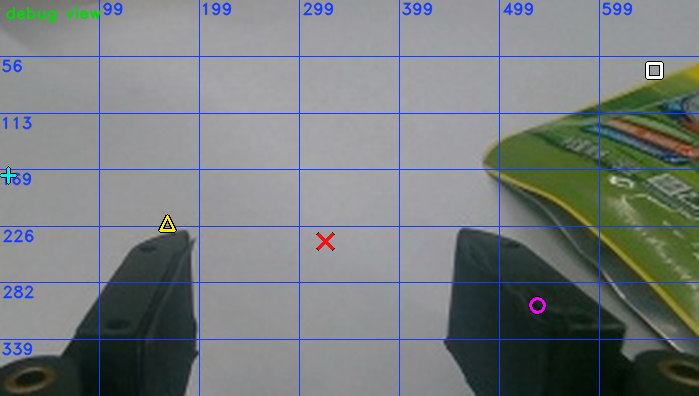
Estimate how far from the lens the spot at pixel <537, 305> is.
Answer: Approx. 77 millimetres
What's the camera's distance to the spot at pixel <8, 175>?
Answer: Approx. 225 millimetres
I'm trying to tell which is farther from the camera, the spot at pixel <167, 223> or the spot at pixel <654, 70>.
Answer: The spot at pixel <654, 70>
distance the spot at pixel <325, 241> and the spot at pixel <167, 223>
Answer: Approx. 61 millimetres
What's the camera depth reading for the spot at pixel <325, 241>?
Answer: Approx. 198 millimetres
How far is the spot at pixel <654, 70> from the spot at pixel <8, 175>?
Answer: Approx. 287 millimetres
